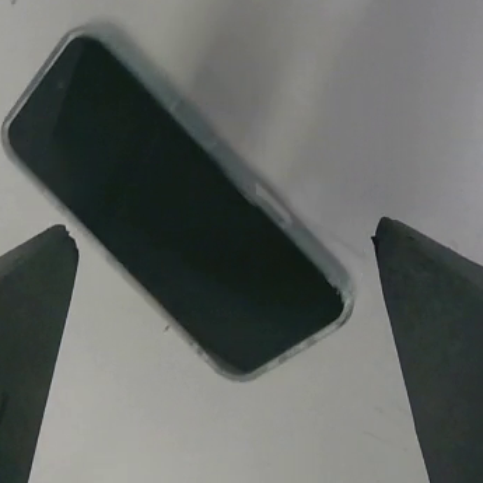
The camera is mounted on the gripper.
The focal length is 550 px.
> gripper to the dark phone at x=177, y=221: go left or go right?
left
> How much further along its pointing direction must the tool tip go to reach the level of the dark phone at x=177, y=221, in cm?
3.9 centimeters
